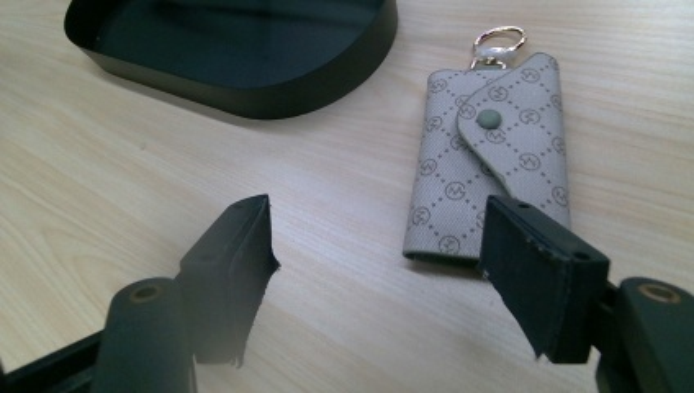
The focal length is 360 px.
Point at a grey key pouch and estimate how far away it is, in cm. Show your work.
Pixel: (488, 161)
Opposite edges: (419, 163), (564, 154)
Apparent size = √((564 − 419)² + (163 − 154)²) = 145 px
True size ≈ 6.1 cm
Depth = focal length × true size / apparent size = 360 × 6.1 / 145 = 15.1 cm
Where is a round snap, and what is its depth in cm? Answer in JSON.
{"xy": [490, 118], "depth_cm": 15.7}
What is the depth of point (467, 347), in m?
0.145
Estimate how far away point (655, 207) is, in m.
0.152
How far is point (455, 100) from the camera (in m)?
0.175
